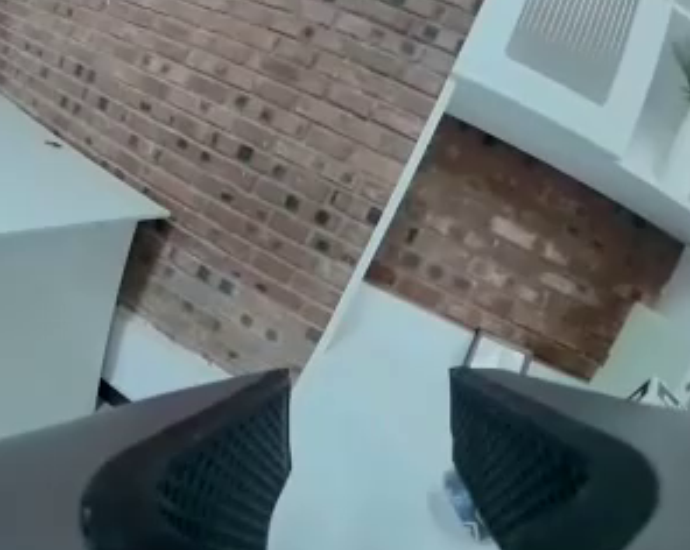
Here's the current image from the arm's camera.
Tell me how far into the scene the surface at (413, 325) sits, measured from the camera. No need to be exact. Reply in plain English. 85 centimeters from the camera.
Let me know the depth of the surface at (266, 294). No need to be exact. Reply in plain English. Looks like 101 centimeters.
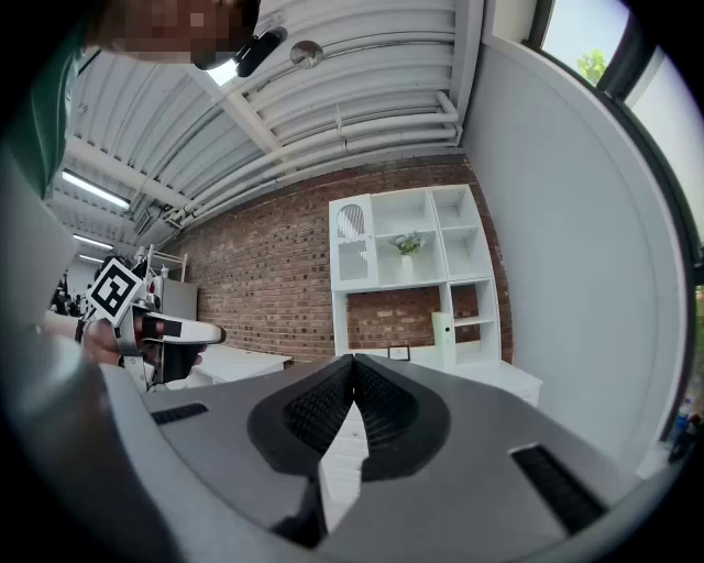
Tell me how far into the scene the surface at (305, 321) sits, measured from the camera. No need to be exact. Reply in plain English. 147 centimeters from the camera.
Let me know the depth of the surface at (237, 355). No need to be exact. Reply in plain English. Looks like 135 centimeters.
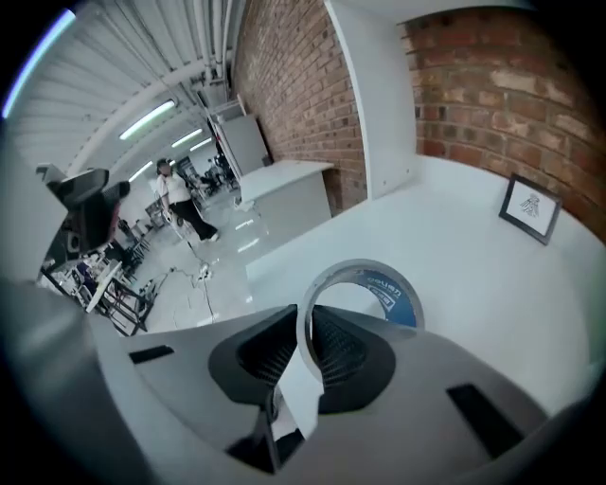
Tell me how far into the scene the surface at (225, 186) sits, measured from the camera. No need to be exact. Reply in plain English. 412 centimeters from the camera.
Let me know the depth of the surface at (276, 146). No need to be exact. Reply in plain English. Looks like 185 centimeters.
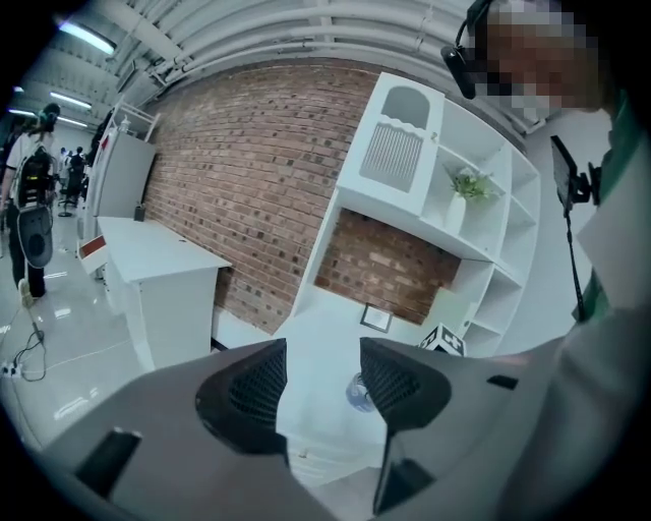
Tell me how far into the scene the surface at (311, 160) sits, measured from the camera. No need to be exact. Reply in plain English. 84 centimeters from the camera.
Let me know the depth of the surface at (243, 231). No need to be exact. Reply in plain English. Looks like 95 centimeters.
